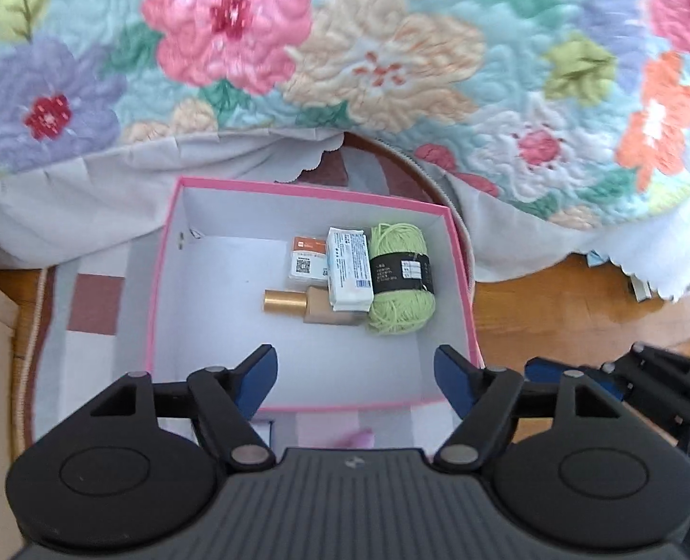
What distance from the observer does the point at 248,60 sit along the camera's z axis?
25.7cm

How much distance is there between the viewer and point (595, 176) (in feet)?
0.894

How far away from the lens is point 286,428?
0.343 meters

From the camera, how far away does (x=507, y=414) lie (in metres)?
0.073

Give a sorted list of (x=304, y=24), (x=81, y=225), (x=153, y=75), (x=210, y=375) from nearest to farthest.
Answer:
1. (x=210, y=375)
2. (x=304, y=24)
3. (x=153, y=75)
4. (x=81, y=225)

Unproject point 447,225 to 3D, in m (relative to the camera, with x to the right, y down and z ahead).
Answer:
(0.111, -0.059, 0.374)

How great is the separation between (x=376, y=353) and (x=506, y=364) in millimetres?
205

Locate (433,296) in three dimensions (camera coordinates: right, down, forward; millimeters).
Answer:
(96, 18, 381)

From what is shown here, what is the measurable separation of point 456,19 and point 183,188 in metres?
0.279

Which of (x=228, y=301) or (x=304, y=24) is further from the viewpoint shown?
(x=228, y=301)

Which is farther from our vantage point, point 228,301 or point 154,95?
point 228,301

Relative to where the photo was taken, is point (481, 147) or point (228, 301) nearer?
point (481, 147)

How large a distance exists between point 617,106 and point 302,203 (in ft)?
1.030

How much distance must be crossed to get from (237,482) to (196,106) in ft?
1.126

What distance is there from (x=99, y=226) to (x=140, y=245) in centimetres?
5.8

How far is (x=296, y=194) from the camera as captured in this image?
13.28 inches

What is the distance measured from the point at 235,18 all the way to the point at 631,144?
37.4 cm

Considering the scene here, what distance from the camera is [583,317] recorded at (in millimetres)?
552

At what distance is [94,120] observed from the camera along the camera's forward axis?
0.807 ft

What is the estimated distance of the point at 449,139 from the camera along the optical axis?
0.300 metres

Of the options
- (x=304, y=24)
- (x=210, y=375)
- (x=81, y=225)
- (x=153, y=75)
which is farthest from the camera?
(x=81, y=225)

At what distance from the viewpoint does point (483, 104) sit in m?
0.247

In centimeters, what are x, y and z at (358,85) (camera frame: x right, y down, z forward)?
(1.1, -16.1, 26.2)
